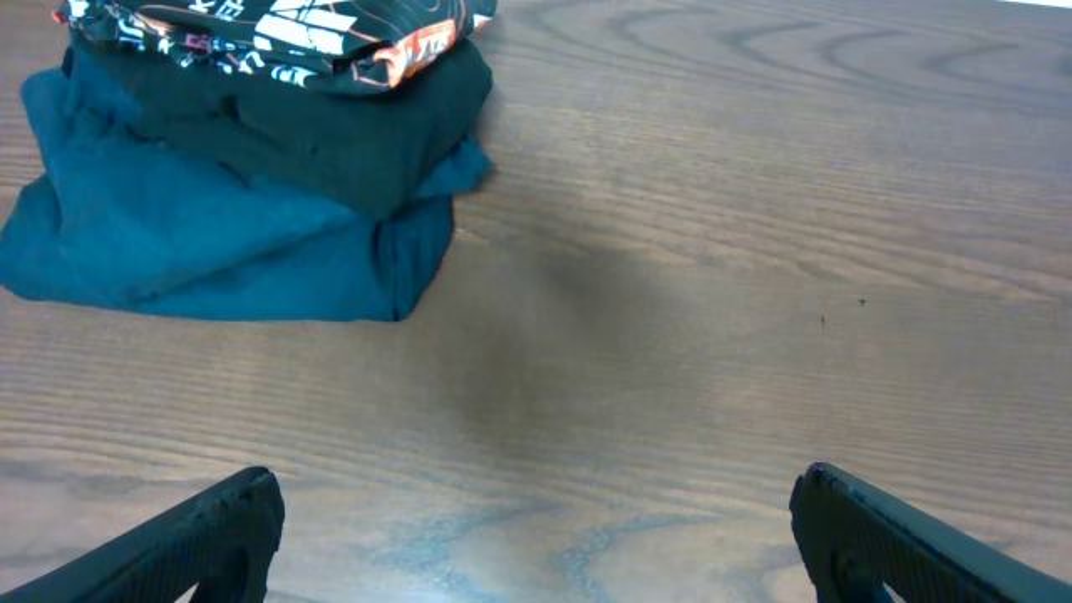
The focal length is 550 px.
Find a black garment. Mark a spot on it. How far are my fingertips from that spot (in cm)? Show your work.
Where the fingertips would meet: pixel (535, 495), depth ~ 9.5 cm
Black garment: pixel (352, 148), depth ~ 31.5 cm
Forward = object depth - fingertip depth = 31.5 - 9.5 = 22.0 cm
Right of the fingertips ~ -10.8 cm
Down from the fingertips ~ -12.3 cm
Distance = sqrt(forward**2 + right**2 + down**2) = sqrt(22.0**2 + (-10.8)**2 + (-12.3)**2) = 27.4 cm
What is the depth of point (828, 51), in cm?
51.8
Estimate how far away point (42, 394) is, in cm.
35.3
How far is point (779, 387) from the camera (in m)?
0.38
